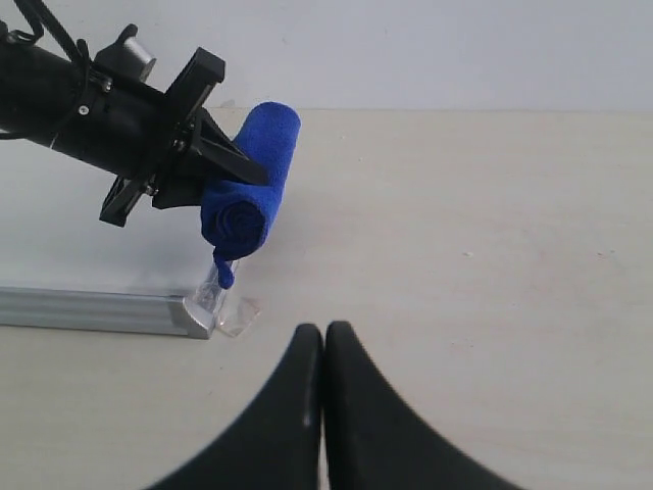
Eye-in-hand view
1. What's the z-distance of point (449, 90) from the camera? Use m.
Looks like 0.643 m.
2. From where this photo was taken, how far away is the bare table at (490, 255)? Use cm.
Maybe 42.7 cm.
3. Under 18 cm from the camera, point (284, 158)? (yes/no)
no
